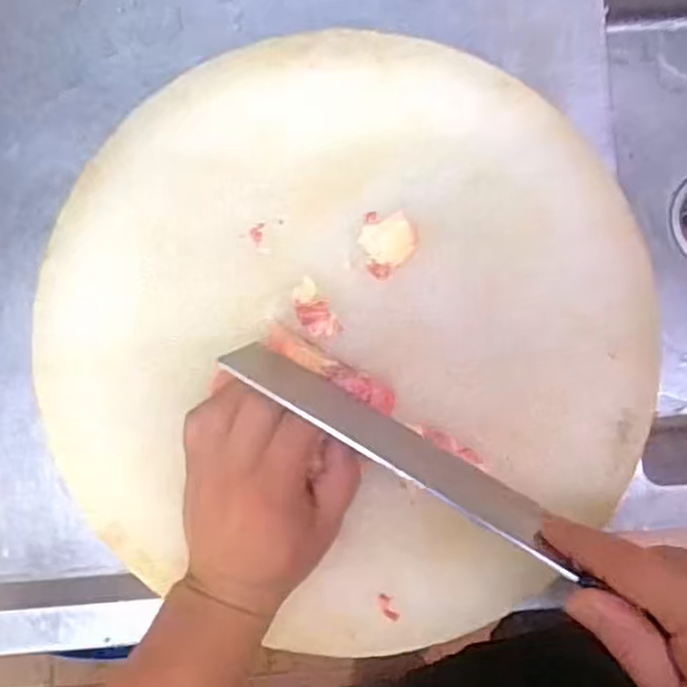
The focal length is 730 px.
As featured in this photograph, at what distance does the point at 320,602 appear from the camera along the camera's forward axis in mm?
452

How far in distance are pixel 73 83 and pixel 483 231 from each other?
1.007 feet

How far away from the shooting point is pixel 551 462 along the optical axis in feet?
1.506

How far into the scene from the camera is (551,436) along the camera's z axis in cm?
46.1

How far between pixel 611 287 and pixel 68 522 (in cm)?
40.0

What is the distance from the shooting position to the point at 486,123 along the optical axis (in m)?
0.466

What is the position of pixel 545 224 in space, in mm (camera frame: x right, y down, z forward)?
(127, -75, 464)

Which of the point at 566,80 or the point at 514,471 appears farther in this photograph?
the point at 566,80

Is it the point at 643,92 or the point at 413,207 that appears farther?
the point at 643,92

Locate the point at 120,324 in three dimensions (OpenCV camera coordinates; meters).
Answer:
(-0.144, -0.012, 0.473)

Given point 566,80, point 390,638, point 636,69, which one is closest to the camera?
point 390,638

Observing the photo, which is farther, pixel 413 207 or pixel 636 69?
pixel 636 69

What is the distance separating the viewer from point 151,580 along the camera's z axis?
1.513ft

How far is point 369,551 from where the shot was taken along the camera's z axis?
1.512 feet

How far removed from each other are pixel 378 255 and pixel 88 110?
0.770 ft

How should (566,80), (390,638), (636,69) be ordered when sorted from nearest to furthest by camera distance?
1. (390,638)
2. (566,80)
3. (636,69)

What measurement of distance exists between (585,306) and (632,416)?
74 millimetres

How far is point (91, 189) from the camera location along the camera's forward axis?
466 millimetres

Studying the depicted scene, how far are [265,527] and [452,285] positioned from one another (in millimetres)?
193

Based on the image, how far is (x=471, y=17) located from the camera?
1.723 ft

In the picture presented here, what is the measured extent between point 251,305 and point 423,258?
115 mm

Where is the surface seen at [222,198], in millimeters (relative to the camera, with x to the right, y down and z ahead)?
(-78, -93, 469)

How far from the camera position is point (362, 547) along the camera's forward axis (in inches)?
18.15
